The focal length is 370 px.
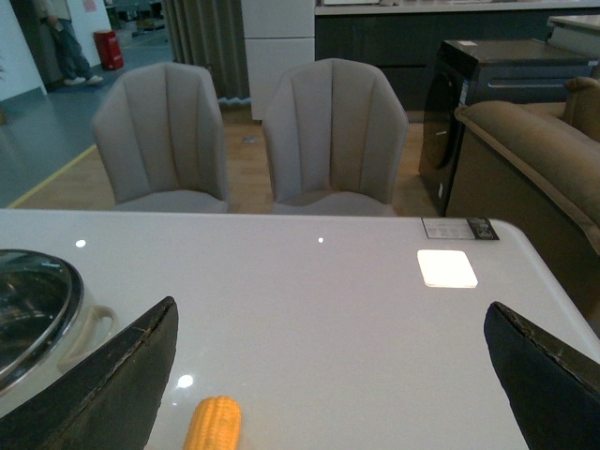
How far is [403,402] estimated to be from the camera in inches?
17.40

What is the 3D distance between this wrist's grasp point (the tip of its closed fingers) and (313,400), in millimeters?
386

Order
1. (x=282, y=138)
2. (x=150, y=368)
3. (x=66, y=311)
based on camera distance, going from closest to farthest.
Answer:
(x=150, y=368)
(x=66, y=311)
(x=282, y=138)

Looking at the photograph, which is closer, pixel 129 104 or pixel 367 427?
pixel 367 427

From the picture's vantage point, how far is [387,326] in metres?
0.544

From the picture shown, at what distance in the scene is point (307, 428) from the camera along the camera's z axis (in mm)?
410

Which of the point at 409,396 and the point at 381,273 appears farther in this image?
the point at 381,273

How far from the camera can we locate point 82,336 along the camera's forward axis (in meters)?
0.376

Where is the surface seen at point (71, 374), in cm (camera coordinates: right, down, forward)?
(-4.3, 2.8, 7.0)

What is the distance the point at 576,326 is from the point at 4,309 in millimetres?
769

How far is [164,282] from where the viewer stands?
632mm

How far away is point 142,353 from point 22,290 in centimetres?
47.6

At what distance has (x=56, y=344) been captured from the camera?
34.6 centimetres

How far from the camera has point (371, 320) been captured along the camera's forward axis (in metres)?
0.557

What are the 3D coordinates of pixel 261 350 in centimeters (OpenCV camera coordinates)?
(-5.4, 16.5, 50.9)

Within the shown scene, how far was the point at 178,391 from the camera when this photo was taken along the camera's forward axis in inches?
17.59

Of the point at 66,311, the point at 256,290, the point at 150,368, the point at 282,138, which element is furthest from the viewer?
the point at 282,138

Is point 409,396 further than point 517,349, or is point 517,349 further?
point 409,396

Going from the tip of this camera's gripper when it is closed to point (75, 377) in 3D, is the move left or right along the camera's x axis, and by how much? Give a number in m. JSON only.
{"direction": "left", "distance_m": 0.050}

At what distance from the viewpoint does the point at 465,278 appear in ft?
2.079

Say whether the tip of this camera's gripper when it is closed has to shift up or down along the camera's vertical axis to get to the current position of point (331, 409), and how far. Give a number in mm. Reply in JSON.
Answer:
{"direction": "down", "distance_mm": 187}

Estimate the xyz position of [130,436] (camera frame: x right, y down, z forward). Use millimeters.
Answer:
(-36, 44, 78)

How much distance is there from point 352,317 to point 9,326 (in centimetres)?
44.0

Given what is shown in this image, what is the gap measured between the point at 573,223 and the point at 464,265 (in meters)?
0.599

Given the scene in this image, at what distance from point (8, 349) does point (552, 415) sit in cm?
54.5

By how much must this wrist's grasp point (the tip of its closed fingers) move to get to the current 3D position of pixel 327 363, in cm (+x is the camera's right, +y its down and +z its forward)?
(2.8, 15.4, 39.0)

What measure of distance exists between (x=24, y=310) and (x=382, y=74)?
3.616 feet
